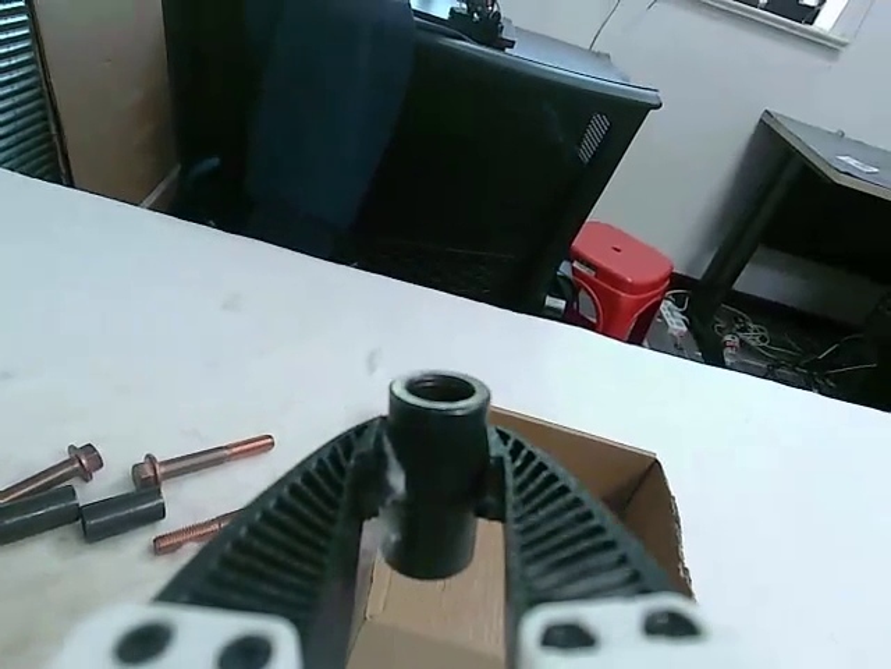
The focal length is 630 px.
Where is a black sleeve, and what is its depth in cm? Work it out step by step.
Position in the image: (435, 481)
Edges: (385, 472), (491, 478)
Size in pixels = sqrt((491 - 385)^2 + (478 - 472)^2) = 106 px
True size ≈ 2.0 cm
Depth = focal length * true size / size in pixels = 630 * 2.0 / 106 = 11.9 cm
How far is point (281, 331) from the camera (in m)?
0.440
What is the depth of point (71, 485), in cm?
29.4
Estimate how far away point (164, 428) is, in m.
0.350
